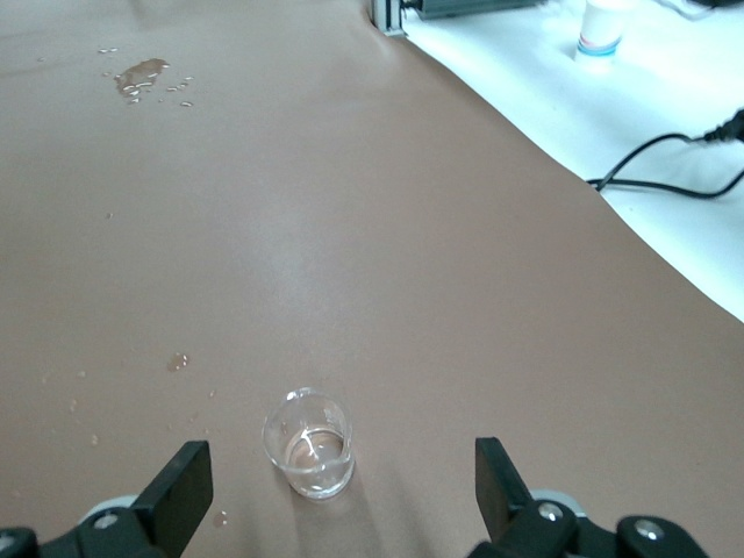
How far does the arm still need to advance before the fingertips are even with the cup at column 308, row 427? Round it. Write numbers in words. -> six inches
Is my end effector aligned on the cup at column 308, row 427 inside 2 inches? Yes or no? -> no
